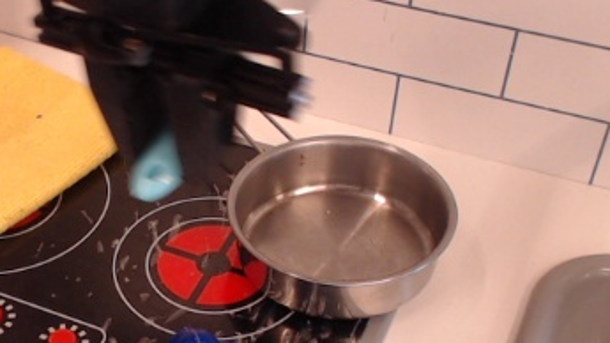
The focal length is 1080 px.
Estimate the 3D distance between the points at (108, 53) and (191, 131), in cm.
3.7
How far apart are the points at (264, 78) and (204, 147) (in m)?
0.03
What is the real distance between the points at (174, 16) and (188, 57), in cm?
2.4
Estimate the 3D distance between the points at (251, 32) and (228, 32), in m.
0.007
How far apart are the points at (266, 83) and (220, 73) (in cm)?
1.5
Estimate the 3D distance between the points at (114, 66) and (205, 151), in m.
0.04
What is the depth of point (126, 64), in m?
0.36
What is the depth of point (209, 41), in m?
0.33
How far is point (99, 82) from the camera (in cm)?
36.0
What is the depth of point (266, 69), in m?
0.34
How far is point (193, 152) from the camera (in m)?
0.36
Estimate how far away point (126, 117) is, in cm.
37.2
